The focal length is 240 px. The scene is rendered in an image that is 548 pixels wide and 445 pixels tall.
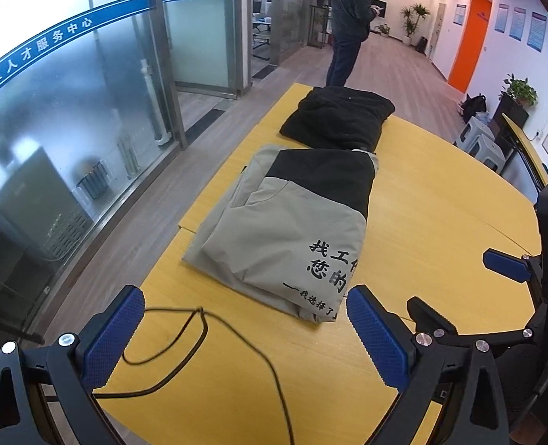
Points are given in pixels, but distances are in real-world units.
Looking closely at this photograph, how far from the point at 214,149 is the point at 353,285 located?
1.583 meters

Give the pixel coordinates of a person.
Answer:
(353, 16)

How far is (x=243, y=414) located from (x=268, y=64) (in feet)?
11.851

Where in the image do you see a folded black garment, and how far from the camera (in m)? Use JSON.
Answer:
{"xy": [341, 119], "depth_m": 0.627}

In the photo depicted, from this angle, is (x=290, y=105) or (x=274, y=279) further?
(x=290, y=105)

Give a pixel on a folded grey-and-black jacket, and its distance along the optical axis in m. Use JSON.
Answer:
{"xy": [289, 226], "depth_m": 0.442}

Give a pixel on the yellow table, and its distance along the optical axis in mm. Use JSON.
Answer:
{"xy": [436, 214], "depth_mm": 580}

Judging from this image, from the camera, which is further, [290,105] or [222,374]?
[290,105]

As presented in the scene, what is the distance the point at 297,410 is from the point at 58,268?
58.08 inches

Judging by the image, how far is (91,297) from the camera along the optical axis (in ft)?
3.436

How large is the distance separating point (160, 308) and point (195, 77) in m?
2.638

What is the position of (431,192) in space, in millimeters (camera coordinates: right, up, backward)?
(484, 87, -625)

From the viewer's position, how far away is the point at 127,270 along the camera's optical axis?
117.5cm

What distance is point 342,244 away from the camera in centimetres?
42.7

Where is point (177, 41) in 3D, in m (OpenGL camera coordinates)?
(-0.951, 1.908, -1.872)

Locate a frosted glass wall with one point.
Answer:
(71,107)

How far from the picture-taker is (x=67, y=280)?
3.338 ft

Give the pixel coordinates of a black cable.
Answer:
(205, 330)

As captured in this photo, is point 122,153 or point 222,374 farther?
point 122,153

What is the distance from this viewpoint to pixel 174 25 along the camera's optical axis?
5.586ft

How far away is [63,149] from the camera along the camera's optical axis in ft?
2.703

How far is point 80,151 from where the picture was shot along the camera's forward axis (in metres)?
0.938

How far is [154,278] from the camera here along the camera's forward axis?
0.421 meters
